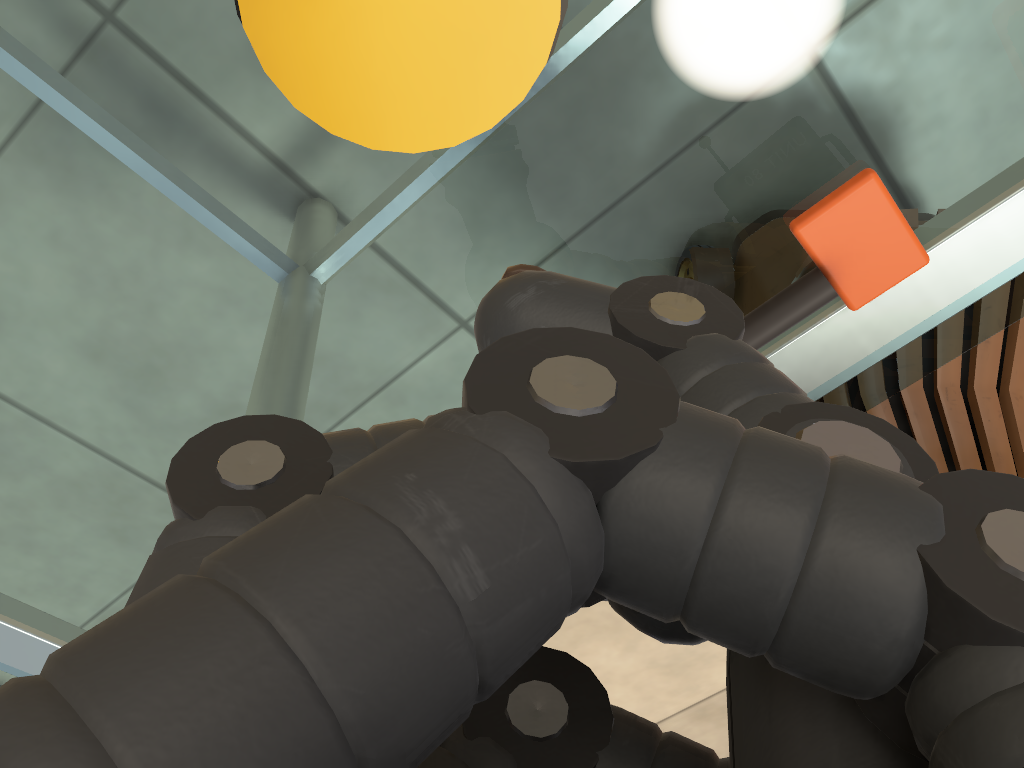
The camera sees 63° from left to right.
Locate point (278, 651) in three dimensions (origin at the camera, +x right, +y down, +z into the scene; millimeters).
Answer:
(-13, 15, 46)

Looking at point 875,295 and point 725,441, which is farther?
point 875,295

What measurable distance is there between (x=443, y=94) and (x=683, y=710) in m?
2.014

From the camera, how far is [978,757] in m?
0.051

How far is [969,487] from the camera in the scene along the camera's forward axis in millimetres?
62

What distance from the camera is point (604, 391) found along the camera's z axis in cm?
6.6

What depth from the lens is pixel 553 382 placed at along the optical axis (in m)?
0.066

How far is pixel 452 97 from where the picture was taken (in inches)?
10.93

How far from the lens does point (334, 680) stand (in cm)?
4.7

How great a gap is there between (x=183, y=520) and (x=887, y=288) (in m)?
0.362

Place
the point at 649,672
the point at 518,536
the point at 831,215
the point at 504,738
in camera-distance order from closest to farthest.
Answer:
the point at 518,536, the point at 504,738, the point at 831,215, the point at 649,672

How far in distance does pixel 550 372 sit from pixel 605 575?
0.017 meters

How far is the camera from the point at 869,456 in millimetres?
93

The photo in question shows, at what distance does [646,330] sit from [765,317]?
27.4cm

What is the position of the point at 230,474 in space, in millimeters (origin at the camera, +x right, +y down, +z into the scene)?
(-30, 10, 88)

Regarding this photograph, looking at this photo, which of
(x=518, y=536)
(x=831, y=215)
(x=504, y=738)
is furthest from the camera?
(x=831, y=215)

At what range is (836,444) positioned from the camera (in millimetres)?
95

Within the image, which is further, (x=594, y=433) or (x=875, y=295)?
(x=875, y=295)

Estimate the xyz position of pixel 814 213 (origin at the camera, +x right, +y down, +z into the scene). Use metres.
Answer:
(0.128, -0.072, 0.352)

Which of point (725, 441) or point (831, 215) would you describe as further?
point (831, 215)

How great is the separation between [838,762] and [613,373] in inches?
1.41

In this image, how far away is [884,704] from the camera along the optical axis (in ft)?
0.204
